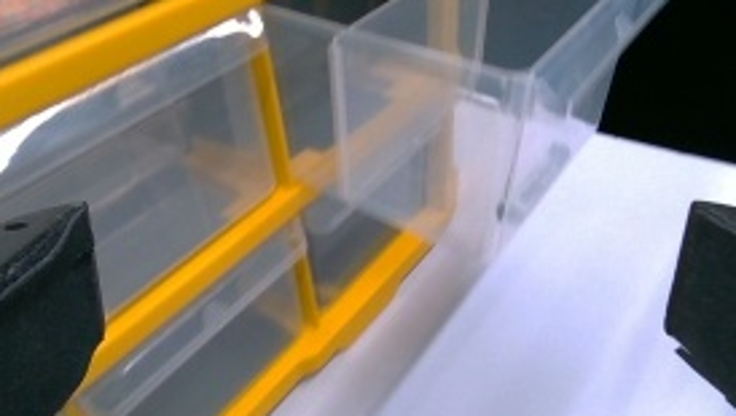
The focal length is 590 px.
| farther object (the drawer at pixel 500,73 | the surface at 619,369) | The surface at 619,369. |
| the surface at 675,170 ↔ the drawer at pixel 500,73 distance | 335 millimetres. |
| the surface at 108,143 z-depth | 183 millimetres. |
| 3D distance between the surface at 68,114 and the surface at 108,143 | 24 millimetres. |
| the surface at 167,22 z-depth | 177 millimetres. |
| Euclidean distance the surface at 304,293 to the surface at 619,369 | 173 millimetres. |
| the surface at 68,114 depth estimate | 160 millimetres. |
| the surface at 675,170 range from camera | 446 millimetres. |
